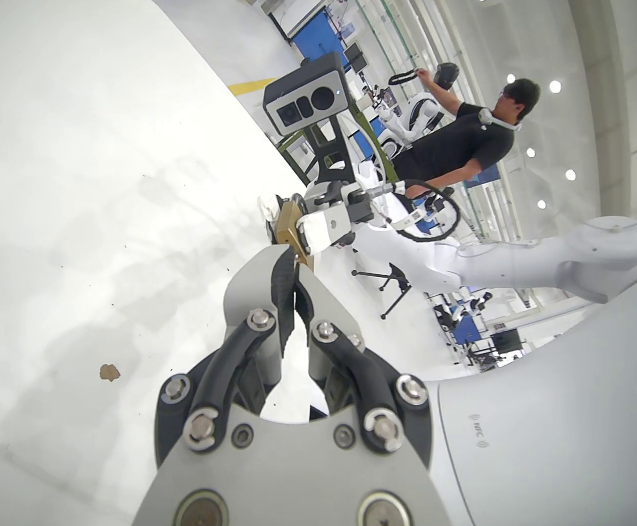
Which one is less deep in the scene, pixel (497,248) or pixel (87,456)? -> pixel (87,456)
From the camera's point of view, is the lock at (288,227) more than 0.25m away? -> no
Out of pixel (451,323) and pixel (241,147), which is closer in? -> pixel (241,147)
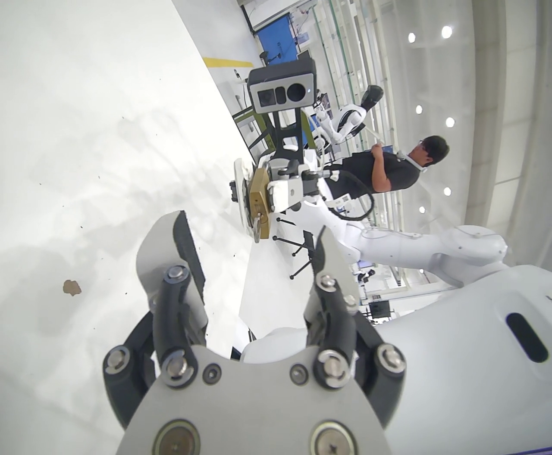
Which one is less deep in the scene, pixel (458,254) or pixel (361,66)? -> pixel (458,254)
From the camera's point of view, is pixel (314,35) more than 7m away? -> no
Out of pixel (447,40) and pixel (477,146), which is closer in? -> pixel (447,40)
